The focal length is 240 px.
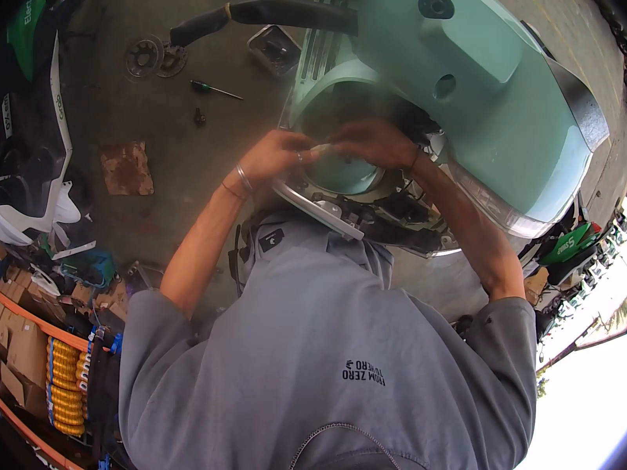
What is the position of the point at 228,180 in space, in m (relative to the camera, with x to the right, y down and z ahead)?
(-0.120, -0.077, 0.321)

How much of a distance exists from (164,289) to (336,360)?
0.288 m

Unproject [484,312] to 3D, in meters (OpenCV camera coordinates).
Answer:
(0.227, 0.103, 0.249)

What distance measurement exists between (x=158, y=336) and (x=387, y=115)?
423 millimetres

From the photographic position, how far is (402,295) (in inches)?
12.78

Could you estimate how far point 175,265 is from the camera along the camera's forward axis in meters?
0.324

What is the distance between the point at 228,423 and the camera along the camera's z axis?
134mm

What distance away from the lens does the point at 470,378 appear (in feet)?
0.594

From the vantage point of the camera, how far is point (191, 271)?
32.6 centimetres

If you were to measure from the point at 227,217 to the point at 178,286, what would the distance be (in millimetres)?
132

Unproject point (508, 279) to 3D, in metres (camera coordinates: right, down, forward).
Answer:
(0.281, 0.065, 0.260)

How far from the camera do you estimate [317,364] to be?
18.7cm

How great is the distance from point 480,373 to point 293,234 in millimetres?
355

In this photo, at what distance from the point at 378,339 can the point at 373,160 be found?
242 mm

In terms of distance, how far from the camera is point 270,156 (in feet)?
1.089

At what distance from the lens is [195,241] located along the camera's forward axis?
0.326m

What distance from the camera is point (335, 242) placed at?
0.441 metres

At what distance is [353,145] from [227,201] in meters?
0.203
